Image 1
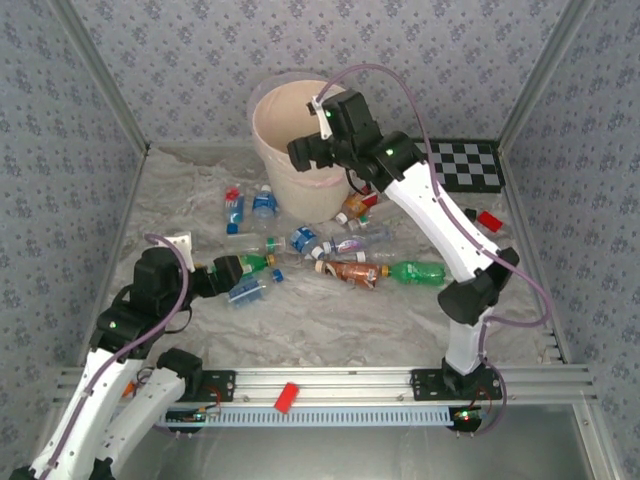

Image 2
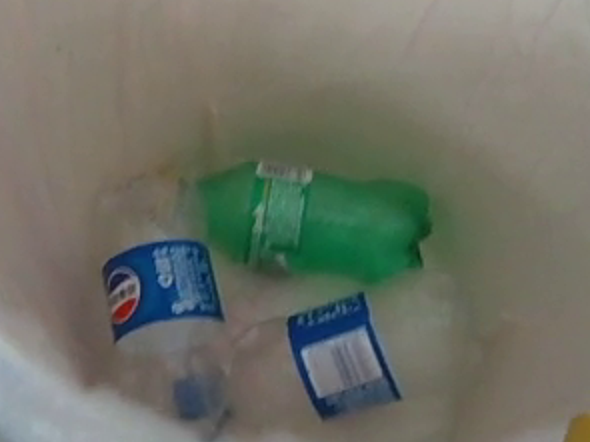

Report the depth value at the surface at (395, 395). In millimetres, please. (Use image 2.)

381 mm

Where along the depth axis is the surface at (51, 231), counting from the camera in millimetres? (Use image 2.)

358 mm

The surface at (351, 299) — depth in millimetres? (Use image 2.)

393 mm

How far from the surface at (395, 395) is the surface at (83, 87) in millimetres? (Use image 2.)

203 mm

